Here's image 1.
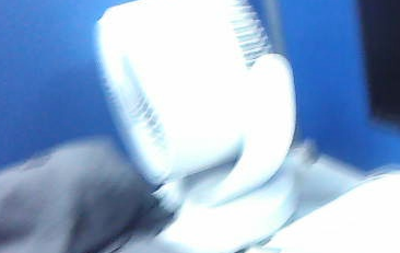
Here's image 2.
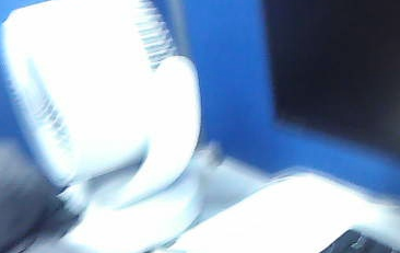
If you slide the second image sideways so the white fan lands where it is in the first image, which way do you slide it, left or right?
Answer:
Right.
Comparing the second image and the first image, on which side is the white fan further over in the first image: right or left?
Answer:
Right.
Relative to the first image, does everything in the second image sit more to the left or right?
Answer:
Left.
